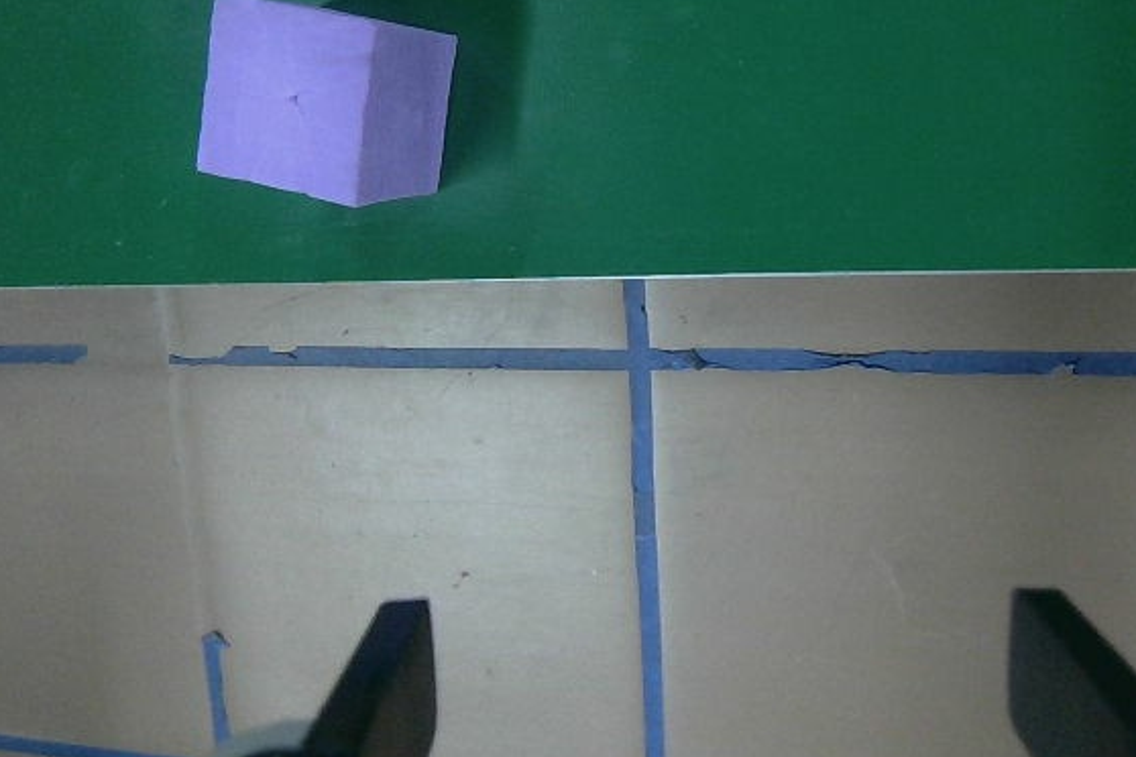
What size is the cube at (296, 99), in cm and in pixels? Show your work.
Physical span ≈ 8.0 cm
Edges: (207, 83), (445, 128)
Span in the image = √((445 − 207)² + (128 − 83)²) = 242 px
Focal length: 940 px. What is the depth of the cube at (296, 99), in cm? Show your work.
Distance = focal length × physical span ÷ span in the image = 940 × 8.0 ÷ 242 = 31.1 cm
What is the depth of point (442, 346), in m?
0.452
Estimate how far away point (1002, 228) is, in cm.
31.3
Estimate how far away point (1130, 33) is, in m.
0.297
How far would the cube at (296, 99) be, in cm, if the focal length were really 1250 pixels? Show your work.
Distance = focal length × physical span ÷ span in the image = 1250 × 8.0 ÷ 242 = 41.3 cm
